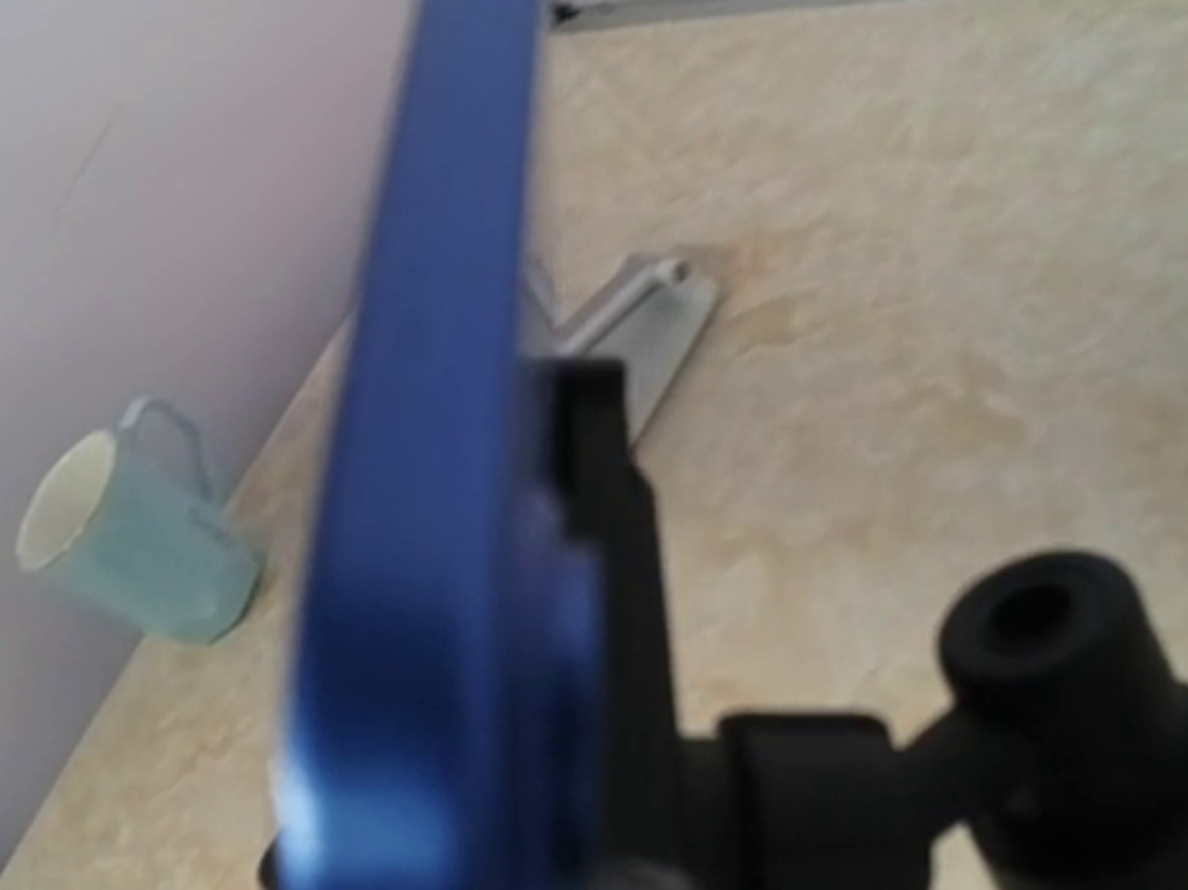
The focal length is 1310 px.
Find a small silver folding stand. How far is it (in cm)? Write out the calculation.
Location: (646, 315)
Edge pixels: (607, 283), (683, 359)
Span in the image = sqrt((683 - 607)**2 + (359 - 283)**2) = 107 px
True span ~ 4.8 cm
Distance = focal length * true span / span in the image = 1310 * 4.8 / 107 = 58.8 cm
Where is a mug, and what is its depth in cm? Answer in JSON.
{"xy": [117, 533], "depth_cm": 63.0}
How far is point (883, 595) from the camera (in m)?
0.44
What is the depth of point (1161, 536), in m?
0.38
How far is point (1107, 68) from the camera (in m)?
0.49
